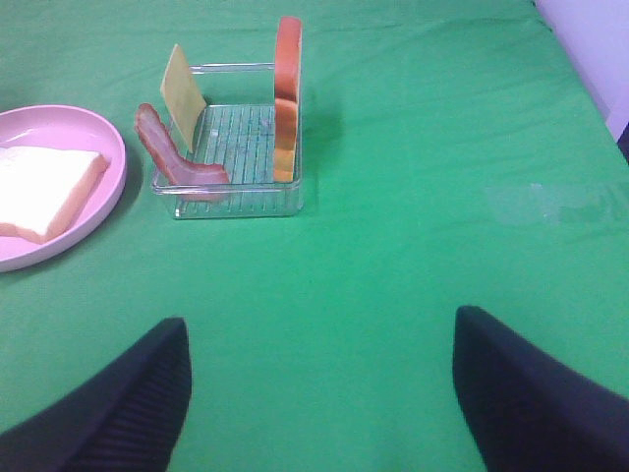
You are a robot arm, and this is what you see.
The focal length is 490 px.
1. Estimate the distance from the camera to the surface at (545, 329). Answer in mm.
That's 383 millimeters.
2. Please report the distance between the lens and the surface at (174, 285). Answer in mm.
About 419 millimeters.
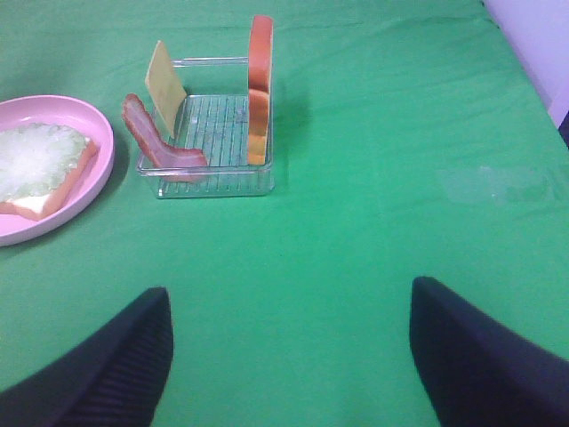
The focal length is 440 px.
3. Estimate the distance from the camera to the surface at (522, 14). Answer in mm.
That's 646 millimeters.
4. Please report the distance between the lens and the surface at (372, 59). Answer in mm.
About 624 millimeters.
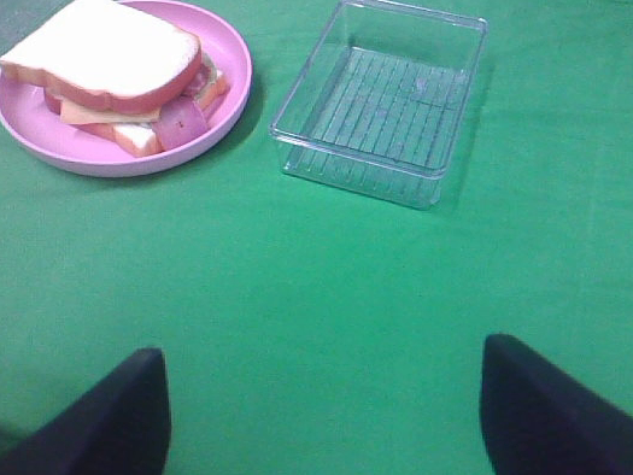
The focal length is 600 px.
5. Estimate the distance from the camera to the surface at (516, 452). Answer in mm.
That's 104 millimeters.
6. Please report the distance between the lens and the surface at (162, 65). Answer in mm.
About 469 millimeters.
